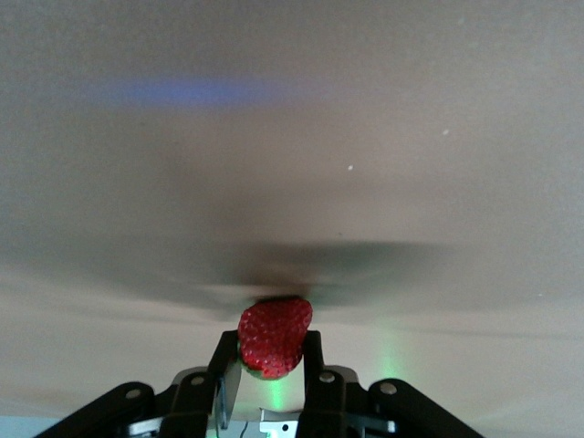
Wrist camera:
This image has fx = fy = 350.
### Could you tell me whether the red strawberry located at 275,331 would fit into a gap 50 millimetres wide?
yes

